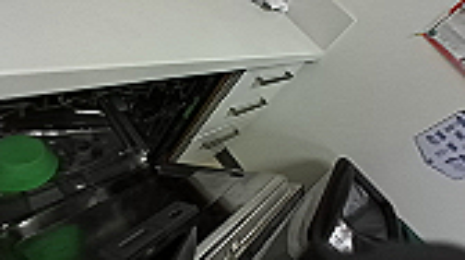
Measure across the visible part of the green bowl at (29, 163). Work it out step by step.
True size ≈ 17.6 cm
Endpoints: (29, 136), (29, 189)
Size in the image = 189 − 136 = 53 px
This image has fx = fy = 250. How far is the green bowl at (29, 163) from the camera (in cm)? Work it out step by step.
Depth = focal length × true size ÷ size in the image = 250 × 17.6 ÷ 53 = 83.0 cm
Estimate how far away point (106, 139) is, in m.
1.145
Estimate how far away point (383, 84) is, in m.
0.995
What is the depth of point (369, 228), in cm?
103.0
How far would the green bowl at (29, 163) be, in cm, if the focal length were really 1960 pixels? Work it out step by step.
Depth = focal length × true size ÷ size in the image = 1960 × 17.6 ÷ 53 = 650.9 cm
